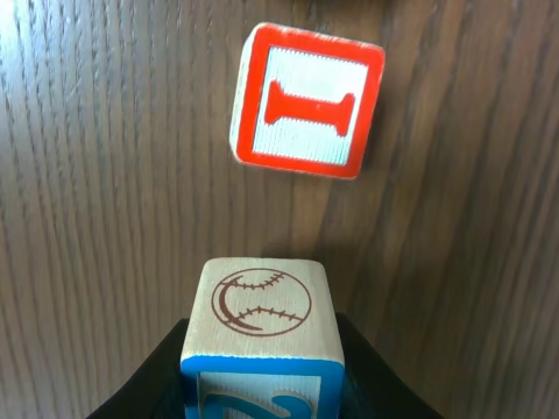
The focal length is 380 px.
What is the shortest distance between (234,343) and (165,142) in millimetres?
66

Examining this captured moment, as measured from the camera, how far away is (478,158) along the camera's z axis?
5.19 inches

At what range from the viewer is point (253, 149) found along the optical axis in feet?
0.28

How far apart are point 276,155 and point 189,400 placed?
5.5 centimetres

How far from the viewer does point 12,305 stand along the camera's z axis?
11.7 centimetres

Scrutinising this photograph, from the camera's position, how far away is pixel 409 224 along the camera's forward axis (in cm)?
13.4

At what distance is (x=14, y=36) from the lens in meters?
0.10

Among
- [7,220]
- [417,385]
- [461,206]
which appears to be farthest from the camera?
[417,385]

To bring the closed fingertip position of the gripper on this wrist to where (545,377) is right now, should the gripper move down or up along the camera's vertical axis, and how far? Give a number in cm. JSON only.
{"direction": "down", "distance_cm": 3.7}

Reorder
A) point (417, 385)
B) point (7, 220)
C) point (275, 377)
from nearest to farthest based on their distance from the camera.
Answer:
point (275, 377), point (7, 220), point (417, 385)

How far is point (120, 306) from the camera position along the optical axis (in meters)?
0.12

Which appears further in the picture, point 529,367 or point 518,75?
point 529,367

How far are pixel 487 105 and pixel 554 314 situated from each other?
93mm

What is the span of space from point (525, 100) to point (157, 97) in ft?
0.39

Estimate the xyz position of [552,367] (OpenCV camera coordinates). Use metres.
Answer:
(0.115, 0.067, 0.167)

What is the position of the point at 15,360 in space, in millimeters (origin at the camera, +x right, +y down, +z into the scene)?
(-90, 52, 123)

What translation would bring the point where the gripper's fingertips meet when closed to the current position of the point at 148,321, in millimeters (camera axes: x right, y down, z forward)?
(-39, 4, 33)

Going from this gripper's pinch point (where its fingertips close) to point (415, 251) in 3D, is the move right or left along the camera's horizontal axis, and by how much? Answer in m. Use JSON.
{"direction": "right", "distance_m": 0.055}

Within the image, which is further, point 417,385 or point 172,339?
point 417,385

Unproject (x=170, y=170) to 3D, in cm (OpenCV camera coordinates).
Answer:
(-3.4, -1.2, 11.4)

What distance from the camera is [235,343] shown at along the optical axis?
70 mm

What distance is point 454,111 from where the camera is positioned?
0.12 metres

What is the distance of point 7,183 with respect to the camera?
4.18 inches

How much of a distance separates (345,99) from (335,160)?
14mm

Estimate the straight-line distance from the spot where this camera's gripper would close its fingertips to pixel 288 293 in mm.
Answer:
22

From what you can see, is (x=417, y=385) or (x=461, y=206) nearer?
(x=461, y=206)
